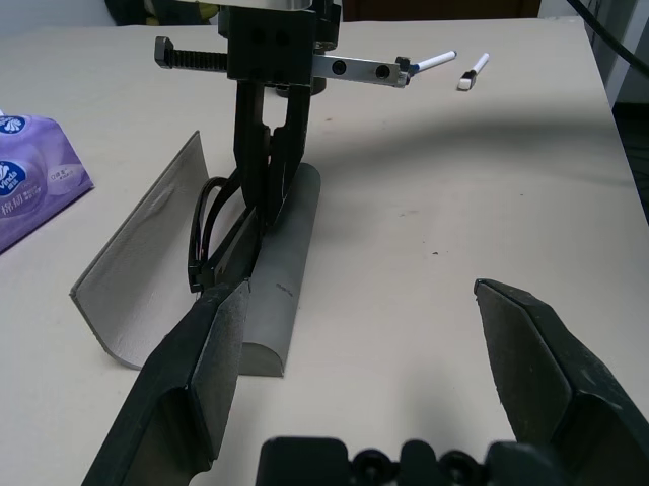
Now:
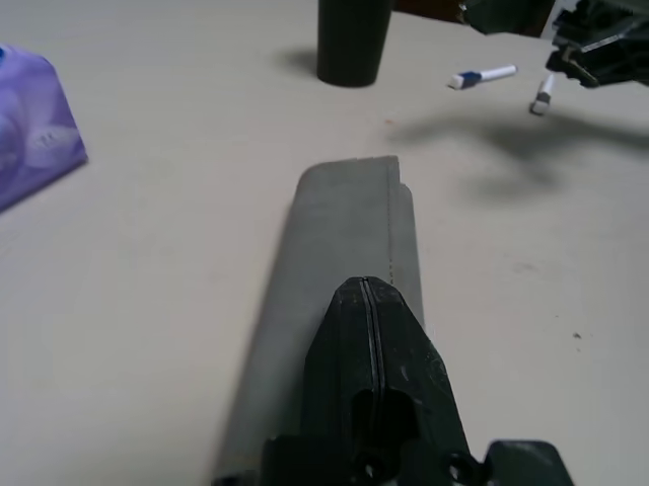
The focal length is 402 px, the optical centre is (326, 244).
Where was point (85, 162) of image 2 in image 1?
[93, 187]
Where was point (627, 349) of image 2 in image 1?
[469, 257]
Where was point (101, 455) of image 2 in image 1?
[95, 353]
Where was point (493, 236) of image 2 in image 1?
[389, 193]
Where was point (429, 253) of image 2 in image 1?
[333, 212]
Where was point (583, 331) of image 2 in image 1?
[439, 249]
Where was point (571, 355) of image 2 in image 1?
[423, 266]
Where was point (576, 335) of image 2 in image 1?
[434, 253]
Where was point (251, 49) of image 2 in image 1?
[225, 79]
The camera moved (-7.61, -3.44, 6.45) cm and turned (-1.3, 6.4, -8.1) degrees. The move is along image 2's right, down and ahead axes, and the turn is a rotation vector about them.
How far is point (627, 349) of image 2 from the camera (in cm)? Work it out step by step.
Same point in image 1: (469, 257)
Lens distortion: small
With the camera's turn undone = (469, 257) rotated by (1.3, -6.4, 8.1) degrees = (418, 264)
Shift in x = 418 − 627 = -209 px
Pixels from centre = 418 − 326 = 92 px
Depth = (focal length × move right − pixels from centre × move ahead) / shift = (402 × (-7.61) − 92 × 6.45) / (-209) = (-3059.22 − 593.4) / (-209) = -3652.62 / (-209) = 17.5 cm
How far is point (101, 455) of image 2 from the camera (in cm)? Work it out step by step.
Same point in image 1: (95, 353)
Lens distortion: small
With the camera's turn undone = (95, 353) rotated by (1.3, -6.4, 8.1) degrees = (19, 312)
Shift in y = 312 − 455 = -143 px
Pixels from centre = 312 − 244 = 68 px
Depth = (focal length × move down − pixels from centre × move ahead) / shift = (402 × (-3.44) − 68 × 6.45) / (-143) = (-1382.88 − 438.6) / (-143) = -1821.48 / (-143) = 12.7 cm
